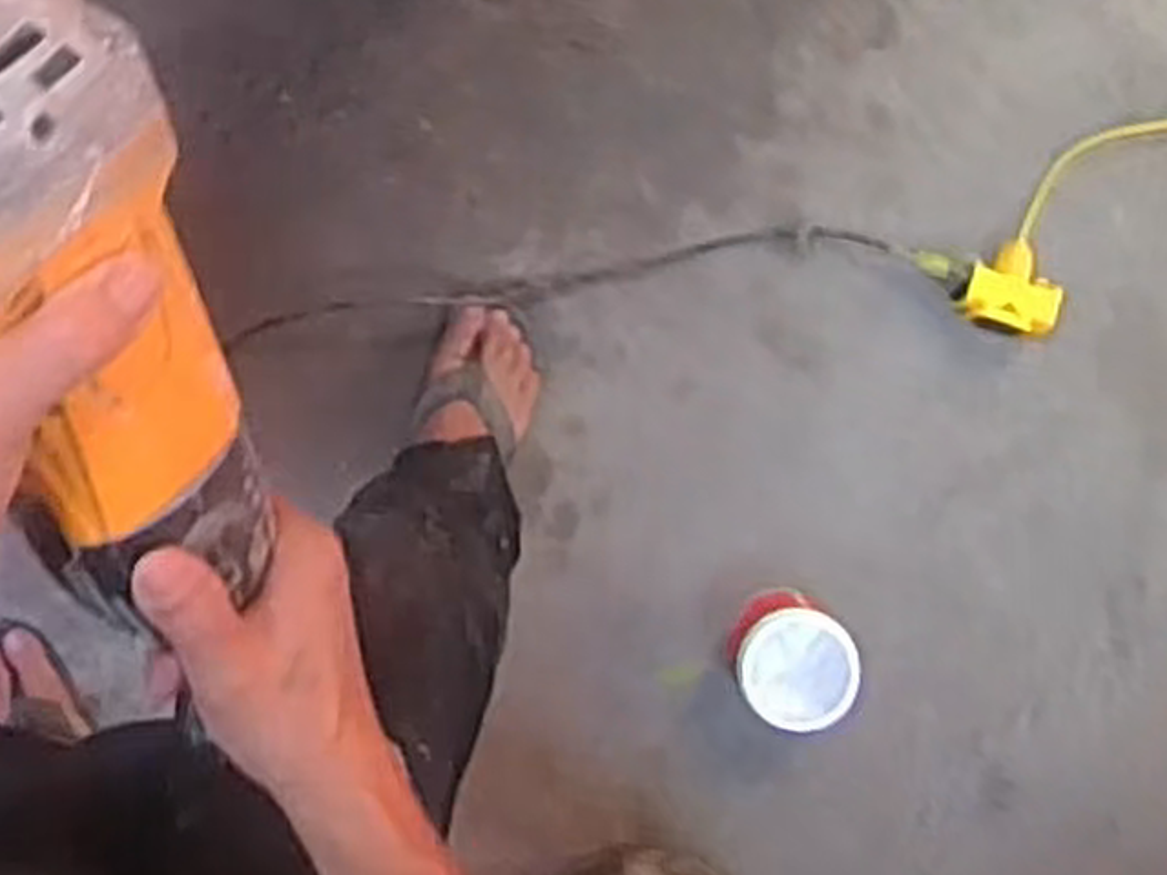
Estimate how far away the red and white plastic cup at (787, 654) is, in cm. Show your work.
Opposite edges: (793, 590), (793, 735)
Actual span ≈ 13.4 cm
Span in pixels = 735 - 590 = 145 px
Focal length ≈ 1400 px
Distance from the camera = focal length * actual span / span in pixels = 1400 * 13.4 / 145 = 129.4 cm
